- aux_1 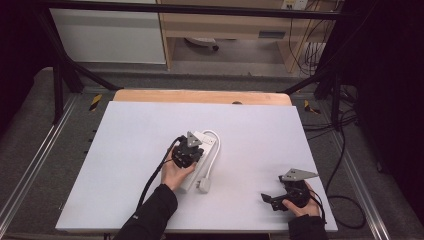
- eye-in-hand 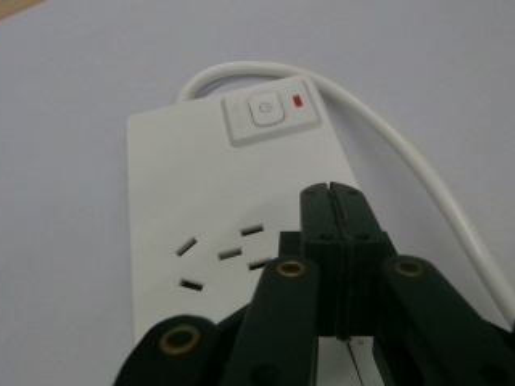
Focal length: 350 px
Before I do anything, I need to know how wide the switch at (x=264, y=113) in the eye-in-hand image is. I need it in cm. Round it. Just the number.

1

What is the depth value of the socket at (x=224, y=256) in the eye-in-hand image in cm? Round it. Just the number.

12

